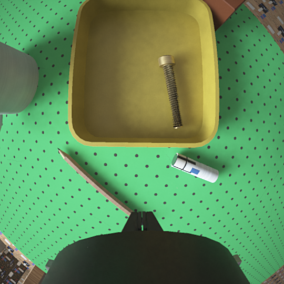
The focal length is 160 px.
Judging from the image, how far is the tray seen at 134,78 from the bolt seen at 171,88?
The Euclidean distance from the tray seen at 134,78 to the bolt seen at 171,88 measures 3.8 cm.
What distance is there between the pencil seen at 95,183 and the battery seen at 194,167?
The straight-line distance between the pencil seen at 95,183 and the battery seen at 194,167 is 10.2 cm.
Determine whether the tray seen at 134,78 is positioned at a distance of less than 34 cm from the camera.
Yes.
